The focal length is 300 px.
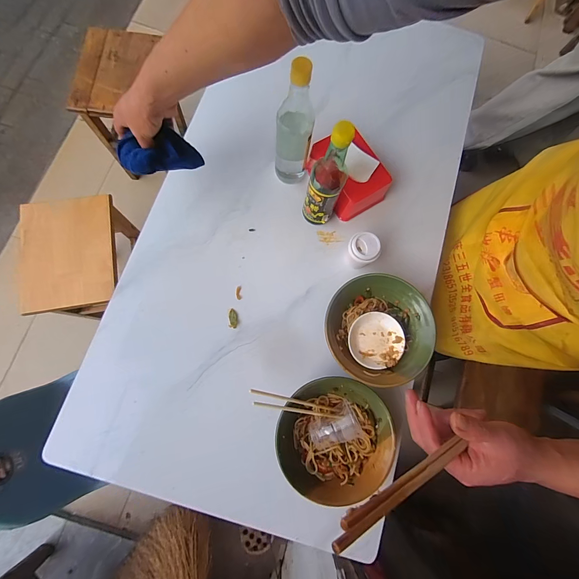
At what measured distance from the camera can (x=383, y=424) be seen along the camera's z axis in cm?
50.1

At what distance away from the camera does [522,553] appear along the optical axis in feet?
3.09

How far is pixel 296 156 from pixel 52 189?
4.459 feet

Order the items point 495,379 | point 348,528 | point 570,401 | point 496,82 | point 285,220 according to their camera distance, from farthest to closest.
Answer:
point 496,82 → point 570,401 → point 495,379 → point 285,220 → point 348,528

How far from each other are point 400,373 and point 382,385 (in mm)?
43

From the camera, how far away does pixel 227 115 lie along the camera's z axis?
65.7cm

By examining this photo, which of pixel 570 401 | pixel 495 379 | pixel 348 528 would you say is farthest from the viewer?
pixel 570 401

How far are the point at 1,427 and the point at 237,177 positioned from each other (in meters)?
0.78

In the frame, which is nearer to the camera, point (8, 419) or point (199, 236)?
point (199, 236)

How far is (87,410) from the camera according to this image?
0.52 meters

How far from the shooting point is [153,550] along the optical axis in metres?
0.94

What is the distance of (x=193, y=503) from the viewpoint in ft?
1.67

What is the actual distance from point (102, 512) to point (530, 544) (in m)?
1.42

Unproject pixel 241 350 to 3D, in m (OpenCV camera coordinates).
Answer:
(-0.091, 0.115, 0.566)

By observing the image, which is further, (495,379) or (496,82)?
(496,82)

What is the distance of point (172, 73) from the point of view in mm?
354

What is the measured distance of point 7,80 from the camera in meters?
1.59

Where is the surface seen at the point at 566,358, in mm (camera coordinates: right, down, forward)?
(462, 114, 502)

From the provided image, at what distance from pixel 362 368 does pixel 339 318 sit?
9.6 cm

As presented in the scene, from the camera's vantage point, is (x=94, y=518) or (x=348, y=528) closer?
(x=348, y=528)

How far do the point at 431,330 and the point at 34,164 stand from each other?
1.85 metres

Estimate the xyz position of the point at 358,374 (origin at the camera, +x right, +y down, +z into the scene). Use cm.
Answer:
(11.8, 14.5, 51.2)

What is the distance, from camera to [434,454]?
0.941ft
